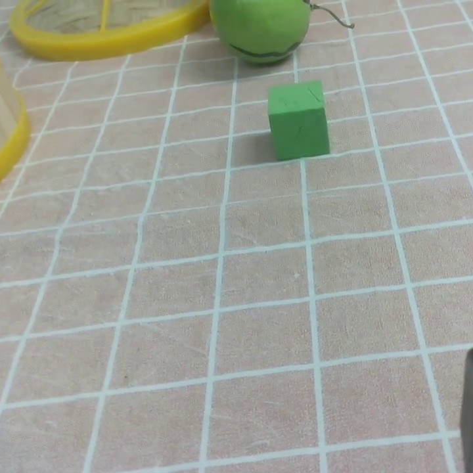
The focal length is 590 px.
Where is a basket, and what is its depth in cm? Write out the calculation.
Position in the image: (66, 30)
Opposite edges: (10, 30), (195, 30)
Span in the image = 195 - 10 = 185 px
Real span ≈ 16.9 cm
Distance from the camera = focal length × real span / span in the image = 590 × 16.9 / 185 = 53.9 cm
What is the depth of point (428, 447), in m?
0.232
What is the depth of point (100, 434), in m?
0.258
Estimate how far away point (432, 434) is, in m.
0.236
